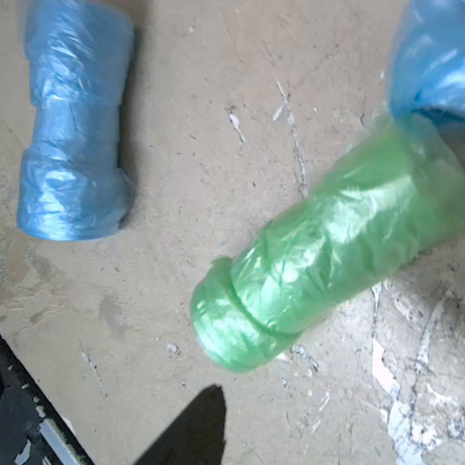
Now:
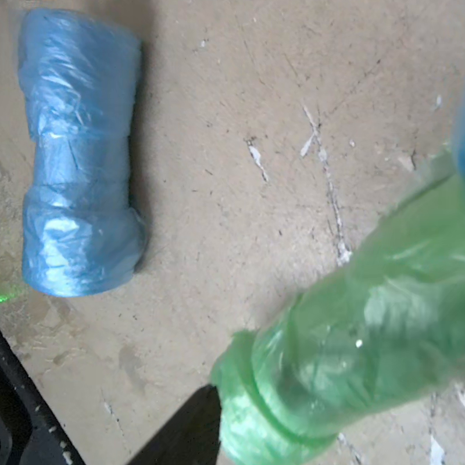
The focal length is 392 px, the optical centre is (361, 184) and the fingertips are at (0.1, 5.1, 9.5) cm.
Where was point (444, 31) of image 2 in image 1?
[386, 23]
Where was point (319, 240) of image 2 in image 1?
[287, 189]
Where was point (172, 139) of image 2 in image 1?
[160, 109]
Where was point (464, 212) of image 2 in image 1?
[392, 139]
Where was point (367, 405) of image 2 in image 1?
[322, 294]
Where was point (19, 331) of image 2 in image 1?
out of view
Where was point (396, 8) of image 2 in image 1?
[350, 5]
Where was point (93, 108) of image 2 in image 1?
[93, 77]
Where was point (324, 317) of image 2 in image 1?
[290, 228]
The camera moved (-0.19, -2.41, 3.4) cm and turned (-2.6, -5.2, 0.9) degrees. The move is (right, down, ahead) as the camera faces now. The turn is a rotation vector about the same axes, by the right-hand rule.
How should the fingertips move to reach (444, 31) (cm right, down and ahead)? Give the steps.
Match in image 1: (386, 23)
Lens distortion: small, but non-square pixels can throw off triangulation
Estimated depth ≈ 11.7 cm
Right of the camera ≈ 2.5 cm
Down from the camera ≈ -4.3 cm
From the fingertips = (right, down, depth) − fingertips = (2.5, -4.3, 11.7) − (0.1, 5.1, 9.5) = (2.4, -9.4, 2.2) cm
Is that point where the fingertips would close? no
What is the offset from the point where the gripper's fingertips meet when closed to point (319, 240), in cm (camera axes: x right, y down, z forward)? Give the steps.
Match in image 1: (287, 189)
Lens distortion: small
Without the rotation = (287, 189) rotated by (2.6, 5.2, -0.9) degrees = (323, 172)
Parallax in y = 172 − 240 = -68 px
Pixels from centre = 172 − 184 = -12 px
Depth = (focal length × move down − pixels from centre × move ahead) / parallax = (392 × (-2.41) − (-12) × 3.4) / (-68) = (-944.72 − (-40.8)) / (-68) = -903.92 / (-68) = 13.3 cm
Right of the camera = (x − centre x) × depth / focal length = (319 − 361) × 13.3 / 392 = -1.4 cm
Down from the camera = (y − centre y) × depth / focal length = (240 − 184) × 13.3 / 392 = 1.9 cm
From the fingertips = (right, down, depth) − fingertips = (-1.4, 1.9, 13.3) − (0.1, 5.1, 9.5) = (-1.5, -3.2, 3.8) cm
Is that point where the fingertips would close? no
